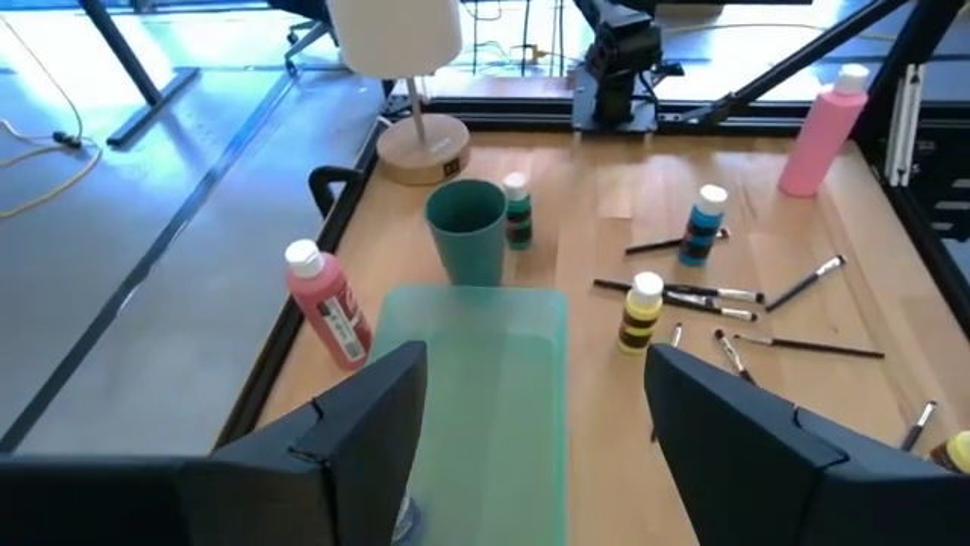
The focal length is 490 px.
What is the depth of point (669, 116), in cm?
75.4
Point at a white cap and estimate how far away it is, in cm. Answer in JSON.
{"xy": [305, 258], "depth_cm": 41.6}
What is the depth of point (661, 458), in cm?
44.4
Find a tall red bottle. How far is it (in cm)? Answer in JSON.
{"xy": [319, 285], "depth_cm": 43.0}
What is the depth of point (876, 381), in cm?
47.5
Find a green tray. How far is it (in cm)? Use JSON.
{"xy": [487, 486], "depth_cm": 44.0}
